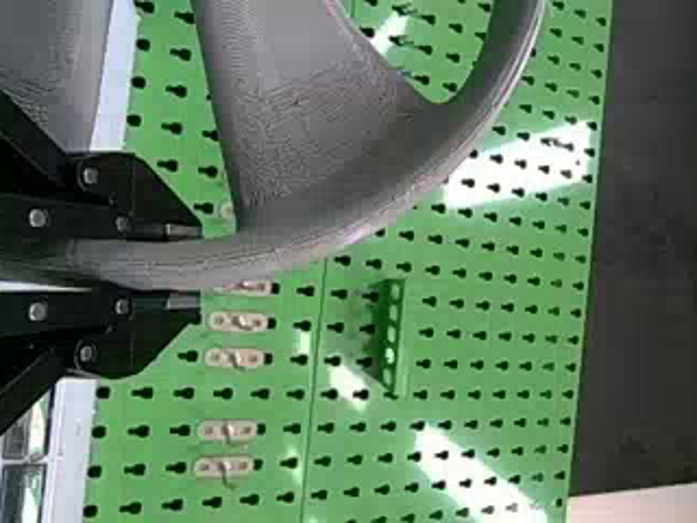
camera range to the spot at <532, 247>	79.5 cm
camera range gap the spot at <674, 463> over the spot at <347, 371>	27.7 cm
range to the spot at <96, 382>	61.4 cm
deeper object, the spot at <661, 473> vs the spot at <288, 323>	the spot at <661, 473>
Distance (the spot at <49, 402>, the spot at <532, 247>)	70.4 cm
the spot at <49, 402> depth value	45.9 cm
